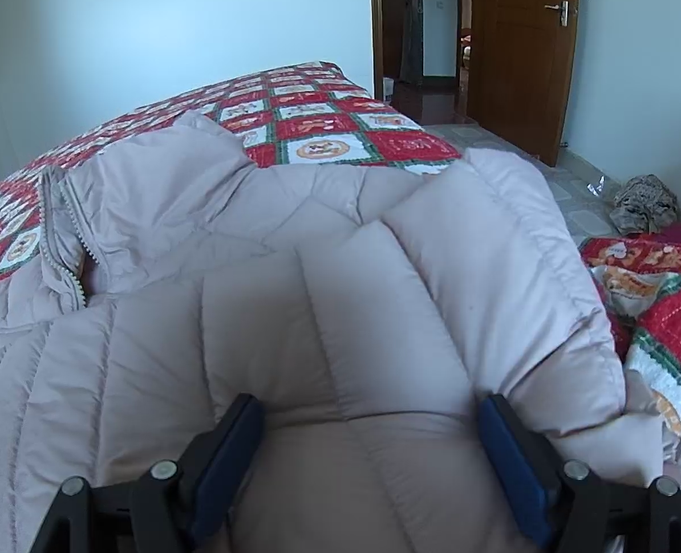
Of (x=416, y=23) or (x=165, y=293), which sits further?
(x=416, y=23)

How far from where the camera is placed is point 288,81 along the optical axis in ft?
2.25

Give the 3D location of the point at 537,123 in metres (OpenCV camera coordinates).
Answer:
(1.115, -0.921, 1.664)

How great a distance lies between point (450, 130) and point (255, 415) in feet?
7.95

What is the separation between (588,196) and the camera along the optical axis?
54.43 inches

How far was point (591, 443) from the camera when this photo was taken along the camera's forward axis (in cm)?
6.9

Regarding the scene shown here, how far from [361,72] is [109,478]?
2255 mm

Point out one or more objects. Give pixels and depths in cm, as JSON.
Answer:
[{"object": "floor", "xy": [585, 207], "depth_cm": 129.8}, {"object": "coat", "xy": [320, 319], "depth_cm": 12.5}]

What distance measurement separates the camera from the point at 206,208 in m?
0.20

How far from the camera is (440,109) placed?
2.66 metres

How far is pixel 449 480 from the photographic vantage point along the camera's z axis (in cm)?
7.9

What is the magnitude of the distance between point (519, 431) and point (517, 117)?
2.29m

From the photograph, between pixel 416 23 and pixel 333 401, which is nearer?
pixel 333 401

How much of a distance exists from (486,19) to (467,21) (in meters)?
1.83

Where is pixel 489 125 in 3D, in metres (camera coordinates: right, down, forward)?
(1.023, -1.092, 2.152)

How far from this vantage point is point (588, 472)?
0.180ft

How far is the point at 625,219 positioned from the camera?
1095 mm

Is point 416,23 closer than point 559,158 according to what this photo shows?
No
